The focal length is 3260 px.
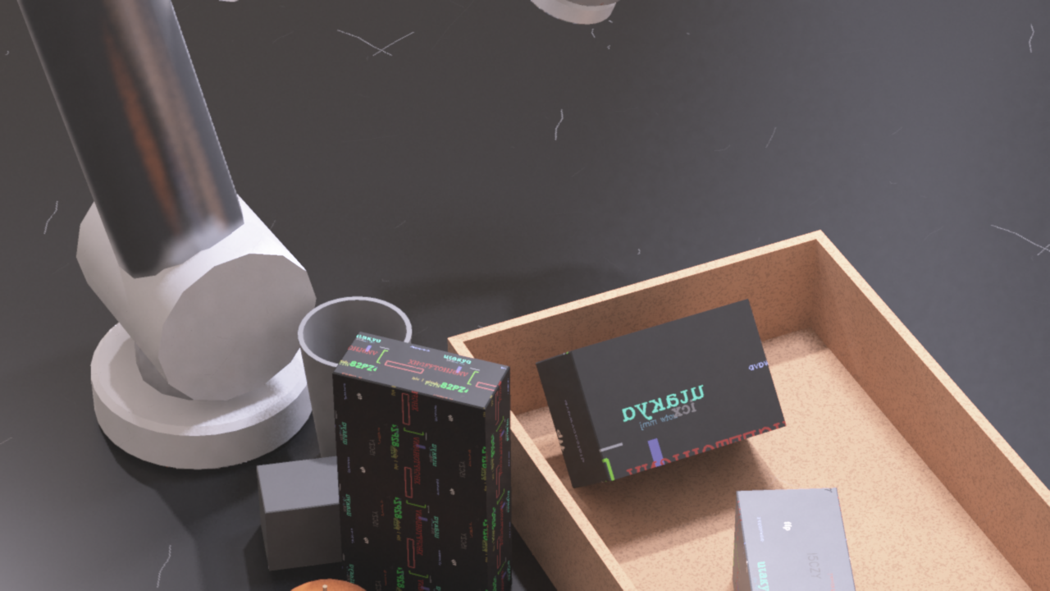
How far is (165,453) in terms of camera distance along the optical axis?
6.594 ft

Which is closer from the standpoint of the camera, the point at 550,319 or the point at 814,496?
the point at 814,496

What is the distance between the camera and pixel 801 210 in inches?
87.66

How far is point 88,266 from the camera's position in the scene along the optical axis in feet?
6.610

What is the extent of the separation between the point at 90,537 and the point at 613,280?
0.407m

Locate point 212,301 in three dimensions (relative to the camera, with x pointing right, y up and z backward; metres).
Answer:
(-0.186, -0.004, -1.949)

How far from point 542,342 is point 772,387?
0.151m

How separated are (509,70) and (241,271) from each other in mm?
466

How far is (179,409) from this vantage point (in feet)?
6.598

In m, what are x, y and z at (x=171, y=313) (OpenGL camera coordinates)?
(-0.210, -0.010, -1.936)

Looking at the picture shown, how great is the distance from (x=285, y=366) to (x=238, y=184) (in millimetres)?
276

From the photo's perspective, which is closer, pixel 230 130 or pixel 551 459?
pixel 551 459

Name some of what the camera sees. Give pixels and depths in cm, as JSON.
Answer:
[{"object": "box", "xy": [422, 468], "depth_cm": 184.8}]

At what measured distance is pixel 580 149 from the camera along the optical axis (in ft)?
7.490

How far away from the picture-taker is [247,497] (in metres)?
1.999

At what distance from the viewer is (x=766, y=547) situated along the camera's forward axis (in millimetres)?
1854

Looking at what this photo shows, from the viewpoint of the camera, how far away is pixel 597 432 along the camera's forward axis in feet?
6.353

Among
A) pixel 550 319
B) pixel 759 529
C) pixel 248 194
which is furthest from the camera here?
pixel 248 194
